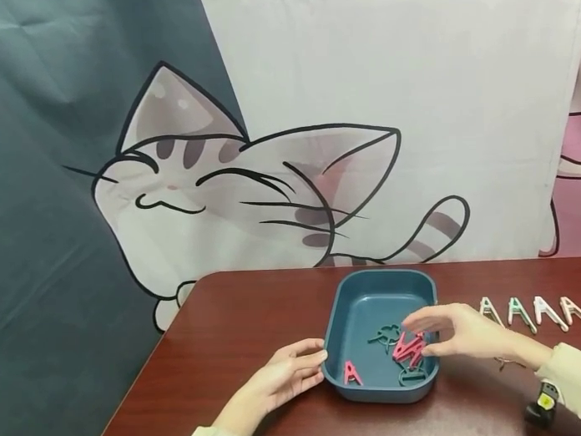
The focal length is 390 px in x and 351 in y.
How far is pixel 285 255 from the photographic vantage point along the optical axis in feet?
2.660

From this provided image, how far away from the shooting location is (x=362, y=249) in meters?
0.766

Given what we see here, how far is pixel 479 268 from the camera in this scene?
0.713 m

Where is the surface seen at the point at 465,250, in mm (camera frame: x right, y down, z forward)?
(341, 71, 713)

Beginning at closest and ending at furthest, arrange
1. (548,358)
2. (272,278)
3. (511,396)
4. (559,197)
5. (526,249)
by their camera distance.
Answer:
(548,358)
(511,396)
(559,197)
(526,249)
(272,278)

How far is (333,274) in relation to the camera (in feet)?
2.625

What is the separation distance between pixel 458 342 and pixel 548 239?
1.210 feet

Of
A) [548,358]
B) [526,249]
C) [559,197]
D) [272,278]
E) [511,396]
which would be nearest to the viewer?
[548,358]

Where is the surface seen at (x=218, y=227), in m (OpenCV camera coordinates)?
(-0.135, 0.020, 0.795)

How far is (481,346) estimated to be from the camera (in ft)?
1.422

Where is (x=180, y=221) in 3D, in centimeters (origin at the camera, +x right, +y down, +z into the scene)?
(-20.3, 0.8, 79.8)

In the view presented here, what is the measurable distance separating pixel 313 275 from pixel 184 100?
1.395 ft

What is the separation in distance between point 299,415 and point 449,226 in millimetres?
427

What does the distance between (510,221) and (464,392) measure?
0.343 metres

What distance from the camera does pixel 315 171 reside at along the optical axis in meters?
0.675

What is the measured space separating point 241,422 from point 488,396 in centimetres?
32.4

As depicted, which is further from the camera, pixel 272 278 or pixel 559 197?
pixel 272 278

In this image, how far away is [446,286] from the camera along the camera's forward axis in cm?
68.8

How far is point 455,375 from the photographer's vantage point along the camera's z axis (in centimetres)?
52.9

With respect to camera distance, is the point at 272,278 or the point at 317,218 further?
the point at 272,278

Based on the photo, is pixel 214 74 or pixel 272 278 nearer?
pixel 214 74

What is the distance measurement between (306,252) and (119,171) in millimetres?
356

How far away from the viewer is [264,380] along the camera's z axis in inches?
19.92
